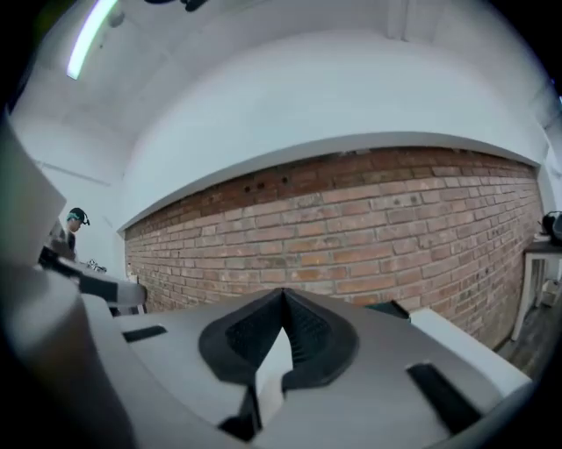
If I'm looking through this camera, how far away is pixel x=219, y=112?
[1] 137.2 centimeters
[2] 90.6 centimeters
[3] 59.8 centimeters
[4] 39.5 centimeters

3

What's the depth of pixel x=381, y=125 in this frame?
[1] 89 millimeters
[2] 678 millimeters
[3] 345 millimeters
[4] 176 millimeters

3

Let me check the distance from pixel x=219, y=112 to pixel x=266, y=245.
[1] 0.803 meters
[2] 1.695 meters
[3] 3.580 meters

1

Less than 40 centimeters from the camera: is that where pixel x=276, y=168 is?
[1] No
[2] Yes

1

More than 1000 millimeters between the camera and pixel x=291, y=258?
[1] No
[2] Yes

1

